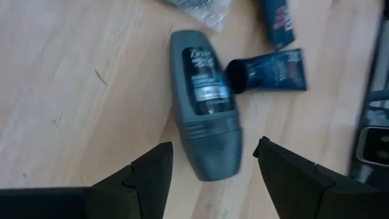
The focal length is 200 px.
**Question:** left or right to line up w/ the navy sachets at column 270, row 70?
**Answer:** Right.

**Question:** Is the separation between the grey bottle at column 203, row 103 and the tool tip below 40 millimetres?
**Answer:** Yes.

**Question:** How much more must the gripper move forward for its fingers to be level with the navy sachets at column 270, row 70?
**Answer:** 0.08 metres.

